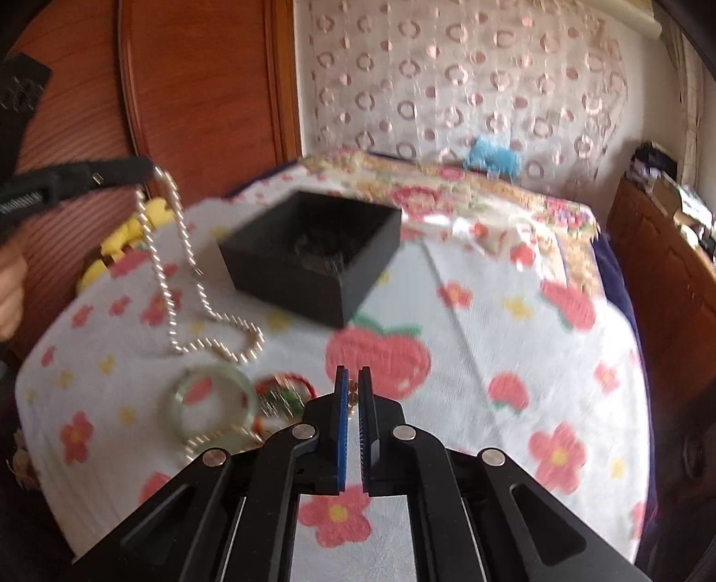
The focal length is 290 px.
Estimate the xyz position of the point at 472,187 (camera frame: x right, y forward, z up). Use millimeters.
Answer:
(505, 1129, 459)

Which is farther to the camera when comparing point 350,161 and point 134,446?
point 350,161

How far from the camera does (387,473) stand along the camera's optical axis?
6.5 centimetres

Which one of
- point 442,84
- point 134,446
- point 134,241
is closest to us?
point 134,446

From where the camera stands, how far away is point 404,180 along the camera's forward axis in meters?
1.183

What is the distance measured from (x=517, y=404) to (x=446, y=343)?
76 millimetres

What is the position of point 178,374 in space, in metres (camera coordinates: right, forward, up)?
(-0.148, 0.194, -0.067)

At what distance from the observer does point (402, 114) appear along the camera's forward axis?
1727mm

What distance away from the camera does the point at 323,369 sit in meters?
0.202

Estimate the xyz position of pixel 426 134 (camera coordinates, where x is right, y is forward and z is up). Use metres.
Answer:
(0.483, 1.756, 1.106)

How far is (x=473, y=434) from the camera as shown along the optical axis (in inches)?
6.33

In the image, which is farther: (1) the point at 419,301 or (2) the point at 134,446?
(1) the point at 419,301

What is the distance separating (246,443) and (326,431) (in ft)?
0.364

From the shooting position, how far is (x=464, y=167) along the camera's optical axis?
166.2cm

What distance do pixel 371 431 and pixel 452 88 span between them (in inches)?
81.02

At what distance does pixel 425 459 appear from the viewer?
6.4 cm

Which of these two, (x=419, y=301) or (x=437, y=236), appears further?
(x=437, y=236)

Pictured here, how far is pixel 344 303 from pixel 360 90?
82.78 inches

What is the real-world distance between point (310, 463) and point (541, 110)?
2.102m

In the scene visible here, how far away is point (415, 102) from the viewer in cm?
163.0

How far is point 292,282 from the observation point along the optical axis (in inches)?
8.45

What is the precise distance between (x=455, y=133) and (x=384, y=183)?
0.990 metres

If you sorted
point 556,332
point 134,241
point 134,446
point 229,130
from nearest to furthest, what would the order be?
point 134,446
point 556,332
point 134,241
point 229,130
